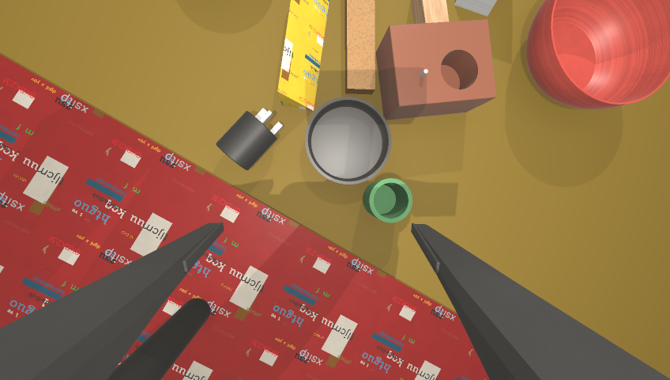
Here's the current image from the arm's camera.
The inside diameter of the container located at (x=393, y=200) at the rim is 3.7 cm.
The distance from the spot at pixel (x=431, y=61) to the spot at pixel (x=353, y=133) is 10.7 cm.
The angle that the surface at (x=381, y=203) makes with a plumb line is 90 deg.
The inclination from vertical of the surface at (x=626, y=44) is 32 deg.
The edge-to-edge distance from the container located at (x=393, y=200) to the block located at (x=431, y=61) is 7.1 cm.
